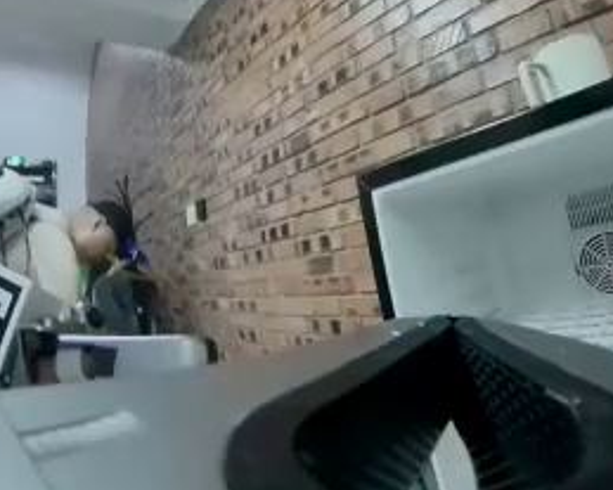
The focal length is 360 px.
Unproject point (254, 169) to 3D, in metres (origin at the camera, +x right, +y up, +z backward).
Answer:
(-0.193, 0.263, -1.329)

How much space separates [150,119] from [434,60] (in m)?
2.33

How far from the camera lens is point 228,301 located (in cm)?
165.4

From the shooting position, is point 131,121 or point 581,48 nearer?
point 581,48

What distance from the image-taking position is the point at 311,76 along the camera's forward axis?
1.02 meters

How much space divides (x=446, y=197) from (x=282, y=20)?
1.04m

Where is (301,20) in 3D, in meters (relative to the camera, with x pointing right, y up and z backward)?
(-0.060, 0.700, -1.032)

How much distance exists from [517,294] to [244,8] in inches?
58.15

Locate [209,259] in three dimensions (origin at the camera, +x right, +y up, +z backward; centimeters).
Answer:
(-44.0, -7.0, -175.8)

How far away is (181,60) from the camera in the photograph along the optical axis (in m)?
1.97

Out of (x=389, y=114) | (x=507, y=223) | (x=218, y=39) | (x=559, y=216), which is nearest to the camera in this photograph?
(x=559, y=216)

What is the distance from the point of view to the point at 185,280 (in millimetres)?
2084

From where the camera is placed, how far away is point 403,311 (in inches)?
15.46

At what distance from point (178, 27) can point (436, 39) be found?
1.87 m

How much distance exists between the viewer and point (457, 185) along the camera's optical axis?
0.36m

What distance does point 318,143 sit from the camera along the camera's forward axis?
101.7 cm

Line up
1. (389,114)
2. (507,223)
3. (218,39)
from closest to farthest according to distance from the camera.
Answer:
(507,223) < (389,114) < (218,39)

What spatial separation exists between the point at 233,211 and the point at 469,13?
115.6 centimetres

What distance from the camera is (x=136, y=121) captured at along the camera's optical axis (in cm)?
289.9

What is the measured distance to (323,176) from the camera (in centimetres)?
101.9

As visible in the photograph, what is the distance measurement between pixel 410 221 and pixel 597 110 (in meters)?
0.25

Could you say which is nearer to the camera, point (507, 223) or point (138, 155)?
point (507, 223)

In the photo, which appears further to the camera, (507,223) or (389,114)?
(389,114)
